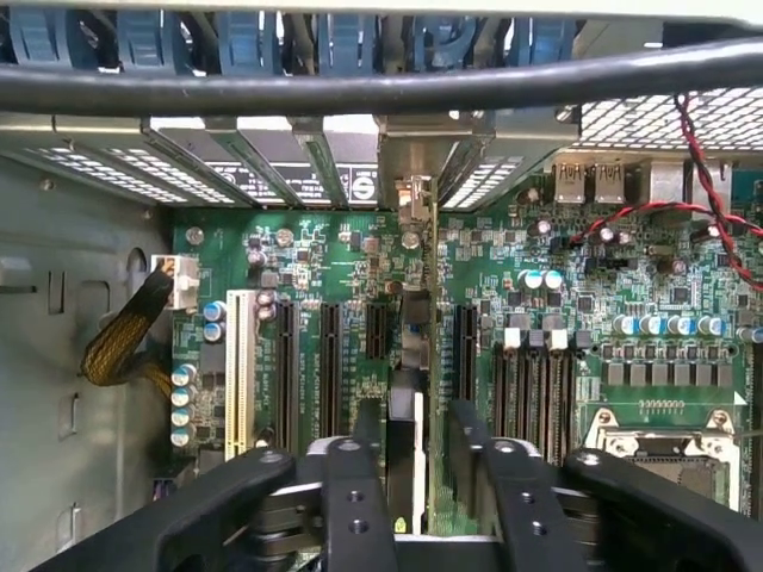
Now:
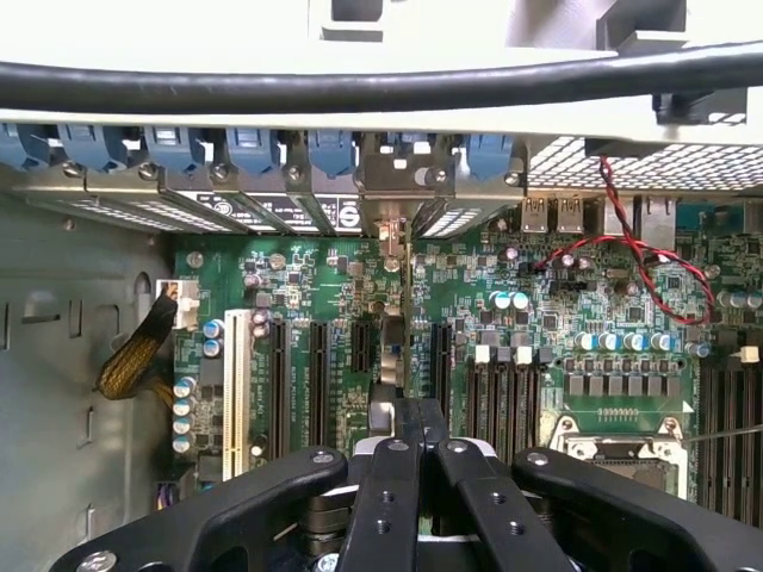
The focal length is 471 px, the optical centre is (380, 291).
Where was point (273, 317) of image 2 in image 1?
[280, 298]
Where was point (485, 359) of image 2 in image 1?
[515, 343]
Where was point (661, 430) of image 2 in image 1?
[709, 425]
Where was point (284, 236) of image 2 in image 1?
[292, 210]
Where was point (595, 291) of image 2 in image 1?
[636, 270]
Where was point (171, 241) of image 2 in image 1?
[169, 215]
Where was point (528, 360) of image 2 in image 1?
[563, 345]
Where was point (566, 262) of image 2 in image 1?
[605, 236]
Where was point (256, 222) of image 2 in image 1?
[262, 194]
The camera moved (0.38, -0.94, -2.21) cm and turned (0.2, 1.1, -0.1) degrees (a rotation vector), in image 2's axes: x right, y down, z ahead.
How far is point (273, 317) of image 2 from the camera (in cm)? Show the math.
Match in image 1: (280, 298)
Lens distortion: small
Corrected for the turn = (280, 298) rotated by (-0.2, -1.1, 0.1) degrees = (270, 299)
Parallax in y = 299 - 317 = -18 px
Pixels from centre = 299 - 291 = 8 px
Depth = (focal length * move down - pixels from centre * move ahead) / parallax = (471 * (-0.94) - 8 * (-2.21)) / (-18) = (-442.74 - (-17.68)) / (-18) = -425.06 / (-18) = 23.6 cm
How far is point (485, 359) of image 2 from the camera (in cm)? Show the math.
Match in image 1: (515, 343)
Lens distortion: small
Corrected for the turn = (515, 343) rotated by (-0.2, -1.1, 0.1) degrees = (505, 345)
Parallax in x = 505 - 485 = 20 px
Pixels from centre = 505 - 380 = 125 px
Depth = (focal length * move right - pixels from centre * move ahead) / parallax = (471 * 0.38 - 125 * (-2.21)) / 20 = (178.98 - (-276.25)) / 20 = 455.23 / 20 = 22.8 cm
